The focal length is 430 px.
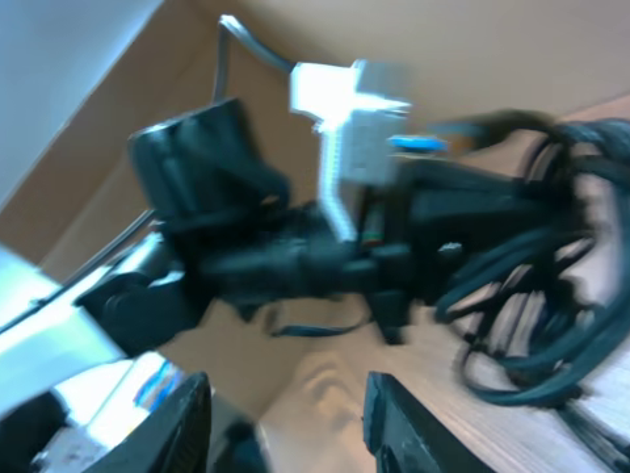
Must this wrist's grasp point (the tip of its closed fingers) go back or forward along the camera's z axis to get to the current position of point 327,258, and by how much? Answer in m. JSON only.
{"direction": "forward", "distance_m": 0.128}

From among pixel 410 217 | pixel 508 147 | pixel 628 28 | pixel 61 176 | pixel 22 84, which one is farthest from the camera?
pixel 22 84

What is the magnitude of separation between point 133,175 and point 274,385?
1.911 ft

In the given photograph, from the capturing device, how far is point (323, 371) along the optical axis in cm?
87.0

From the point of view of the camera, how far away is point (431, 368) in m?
0.597

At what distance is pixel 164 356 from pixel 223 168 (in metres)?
0.807

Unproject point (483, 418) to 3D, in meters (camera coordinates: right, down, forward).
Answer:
(0.184, 0.199, 0.472)

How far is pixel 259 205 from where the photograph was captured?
0.252 meters

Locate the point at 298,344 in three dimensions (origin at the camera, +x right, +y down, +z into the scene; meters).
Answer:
(-0.039, 0.255, 1.001)

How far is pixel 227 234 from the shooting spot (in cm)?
25.5

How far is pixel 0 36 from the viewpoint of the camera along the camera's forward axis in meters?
2.075

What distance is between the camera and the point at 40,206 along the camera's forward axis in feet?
2.970

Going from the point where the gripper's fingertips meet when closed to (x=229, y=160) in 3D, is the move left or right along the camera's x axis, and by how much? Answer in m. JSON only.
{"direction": "left", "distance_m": 0.043}

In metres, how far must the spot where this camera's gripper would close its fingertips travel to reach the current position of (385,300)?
0.116

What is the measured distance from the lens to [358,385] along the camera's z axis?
0.724m

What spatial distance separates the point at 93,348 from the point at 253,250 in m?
0.131

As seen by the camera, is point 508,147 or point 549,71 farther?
point 508,147

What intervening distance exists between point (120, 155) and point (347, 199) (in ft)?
2.888

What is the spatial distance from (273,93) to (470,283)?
880 millimetres

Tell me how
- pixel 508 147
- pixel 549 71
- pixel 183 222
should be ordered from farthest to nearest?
1. pixel 508 147
2. pixel 549 71
3. pixel 183 222

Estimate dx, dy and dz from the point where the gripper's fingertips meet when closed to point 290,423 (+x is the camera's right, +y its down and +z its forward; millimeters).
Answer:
(-44, 338, 750)

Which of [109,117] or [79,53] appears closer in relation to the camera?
[109,117]

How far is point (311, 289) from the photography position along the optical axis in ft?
0.781

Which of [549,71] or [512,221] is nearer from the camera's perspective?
[512,221]

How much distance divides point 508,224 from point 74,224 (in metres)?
0.953

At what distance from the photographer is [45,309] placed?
28.5 centimetres

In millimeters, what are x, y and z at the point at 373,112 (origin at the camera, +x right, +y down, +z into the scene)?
(23, -48, 166)
